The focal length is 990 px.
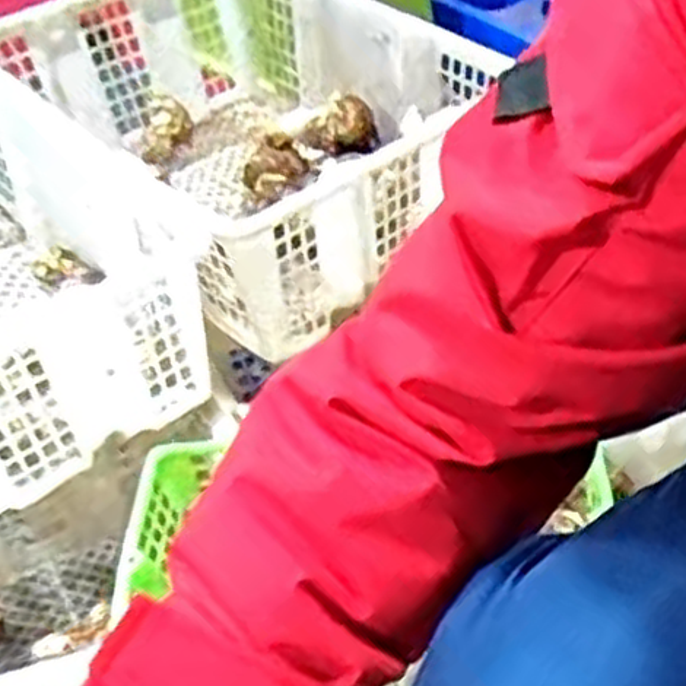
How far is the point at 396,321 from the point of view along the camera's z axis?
15.10 inches

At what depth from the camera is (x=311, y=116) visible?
1.041m

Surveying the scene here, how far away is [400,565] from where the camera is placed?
14.69 inches

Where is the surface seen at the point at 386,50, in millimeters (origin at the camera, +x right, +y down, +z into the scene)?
(49, -283, 1030)

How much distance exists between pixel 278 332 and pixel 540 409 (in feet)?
1.798

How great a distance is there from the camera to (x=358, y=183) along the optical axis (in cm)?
82.6

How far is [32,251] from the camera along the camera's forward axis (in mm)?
992

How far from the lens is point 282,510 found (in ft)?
1.233

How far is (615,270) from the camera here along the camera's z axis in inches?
12.11

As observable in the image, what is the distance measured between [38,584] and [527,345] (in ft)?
2.395

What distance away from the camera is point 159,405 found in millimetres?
837

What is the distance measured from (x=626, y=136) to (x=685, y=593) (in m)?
0.144

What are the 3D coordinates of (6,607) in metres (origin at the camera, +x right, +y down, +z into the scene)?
(-0.292, 0.238, 0.922)

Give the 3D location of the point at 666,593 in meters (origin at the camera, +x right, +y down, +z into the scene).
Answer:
(0.105, 0.081, 0.303)

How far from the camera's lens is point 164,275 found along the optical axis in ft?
2.519
